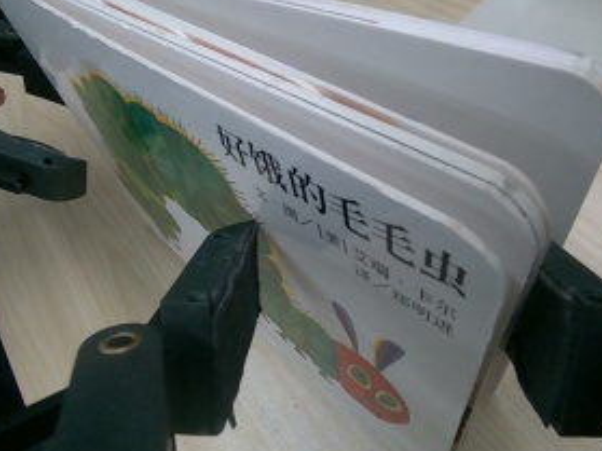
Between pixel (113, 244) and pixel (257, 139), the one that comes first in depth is pixel (257, 139).
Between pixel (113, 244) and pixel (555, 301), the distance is 22.6 centimetres.
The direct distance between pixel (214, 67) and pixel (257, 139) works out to 1.6 centimetres.
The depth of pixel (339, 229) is 7.5 centimetres.
